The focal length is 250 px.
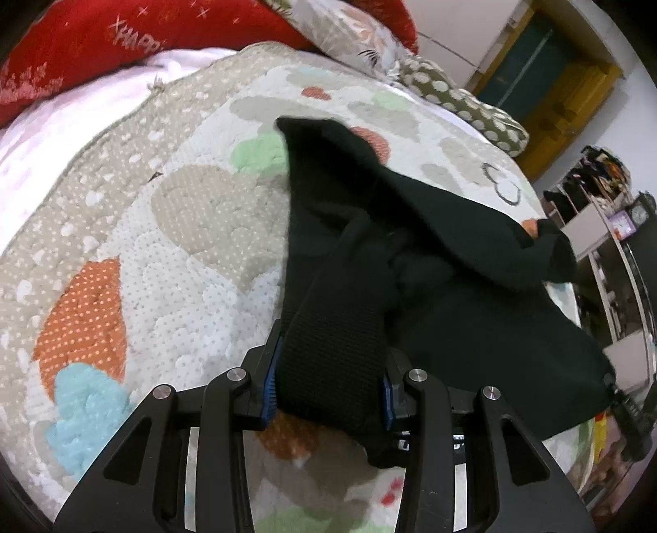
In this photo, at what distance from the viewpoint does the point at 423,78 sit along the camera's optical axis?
47.0 cm

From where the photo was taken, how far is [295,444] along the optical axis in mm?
112

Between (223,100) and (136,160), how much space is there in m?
0.144

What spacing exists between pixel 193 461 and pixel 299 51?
0.718 meters

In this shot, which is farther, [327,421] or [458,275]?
[458,275]

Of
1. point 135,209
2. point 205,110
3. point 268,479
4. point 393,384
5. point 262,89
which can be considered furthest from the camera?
point 262,89

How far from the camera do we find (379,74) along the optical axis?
0.472 m

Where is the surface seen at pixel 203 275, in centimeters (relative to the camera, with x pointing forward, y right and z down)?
(14.4, -7.5, 0.4)

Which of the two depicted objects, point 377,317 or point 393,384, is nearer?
point 393,384

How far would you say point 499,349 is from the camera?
159 mm

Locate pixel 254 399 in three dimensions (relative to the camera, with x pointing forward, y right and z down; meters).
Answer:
(0.069, -0.022, 0.041)

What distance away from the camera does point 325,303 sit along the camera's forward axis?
0.104 meters

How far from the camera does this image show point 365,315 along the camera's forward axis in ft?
0.335

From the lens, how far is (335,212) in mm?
174

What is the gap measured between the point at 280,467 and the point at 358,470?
1.79 inches

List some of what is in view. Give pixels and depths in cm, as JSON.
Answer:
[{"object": "quilted bed", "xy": [164, 229], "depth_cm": 14.9}]

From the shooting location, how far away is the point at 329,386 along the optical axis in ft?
0.266

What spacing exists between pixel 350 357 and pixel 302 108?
12.41 inches
